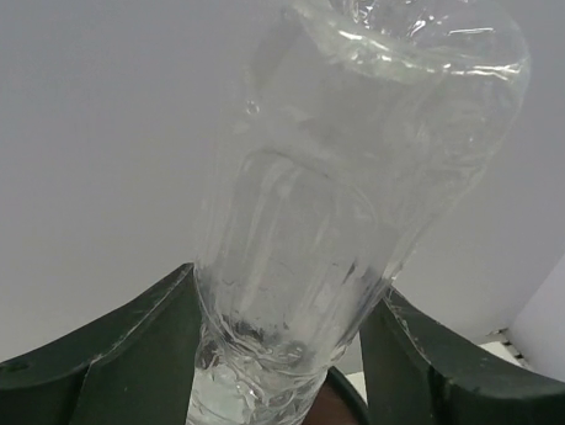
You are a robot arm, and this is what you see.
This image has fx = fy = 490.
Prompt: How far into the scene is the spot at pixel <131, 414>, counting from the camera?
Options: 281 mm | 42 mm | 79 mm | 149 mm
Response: 79 mm

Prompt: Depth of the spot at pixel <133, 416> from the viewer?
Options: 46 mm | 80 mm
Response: 80 mm

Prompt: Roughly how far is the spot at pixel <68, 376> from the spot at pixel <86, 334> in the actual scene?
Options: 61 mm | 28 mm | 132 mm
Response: 28 mm

